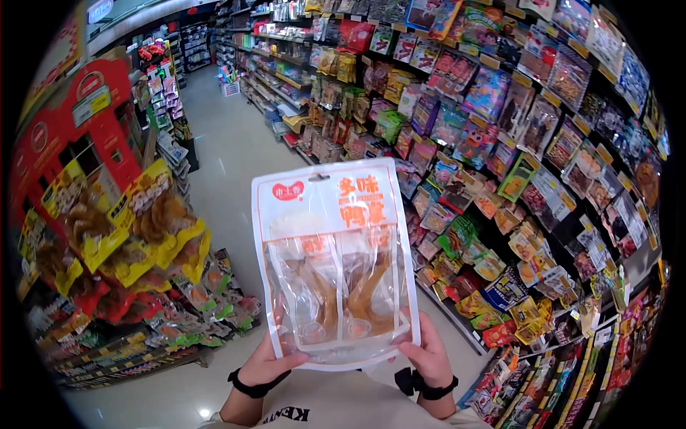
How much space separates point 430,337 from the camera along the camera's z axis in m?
0.24

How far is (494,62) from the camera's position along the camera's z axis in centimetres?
55.7

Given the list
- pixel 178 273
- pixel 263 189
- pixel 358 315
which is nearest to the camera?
pixel 358 315

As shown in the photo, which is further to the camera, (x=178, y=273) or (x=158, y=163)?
(x=178, y=273)

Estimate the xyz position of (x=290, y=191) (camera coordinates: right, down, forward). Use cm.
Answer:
(-6.6, -2.4, 27.5)

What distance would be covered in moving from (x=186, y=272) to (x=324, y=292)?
0.45 m

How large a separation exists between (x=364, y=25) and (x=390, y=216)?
1378 millimetres

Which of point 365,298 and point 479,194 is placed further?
point 479,194

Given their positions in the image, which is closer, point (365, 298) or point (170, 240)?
point (365, 298)

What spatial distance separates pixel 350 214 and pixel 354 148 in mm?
1447

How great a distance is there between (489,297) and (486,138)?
0.91 m

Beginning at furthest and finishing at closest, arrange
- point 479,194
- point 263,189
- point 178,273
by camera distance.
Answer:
point 479,194 → point 178,273 → point 263,189

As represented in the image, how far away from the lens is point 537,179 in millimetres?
704

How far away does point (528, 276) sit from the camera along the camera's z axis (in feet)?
2.57

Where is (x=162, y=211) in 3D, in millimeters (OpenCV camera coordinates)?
(-377, 3, 347)

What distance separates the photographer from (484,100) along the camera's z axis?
724 mm

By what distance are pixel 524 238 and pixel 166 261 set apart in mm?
1367

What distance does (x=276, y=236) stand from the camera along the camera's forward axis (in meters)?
0.26

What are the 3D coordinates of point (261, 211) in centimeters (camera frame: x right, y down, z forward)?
(-10.4, 0.2, 26.8)

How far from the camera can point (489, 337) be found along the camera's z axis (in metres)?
1.07

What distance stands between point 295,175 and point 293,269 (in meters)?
0.12

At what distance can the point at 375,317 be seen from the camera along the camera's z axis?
0.790 feet

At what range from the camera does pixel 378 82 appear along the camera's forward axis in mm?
1270
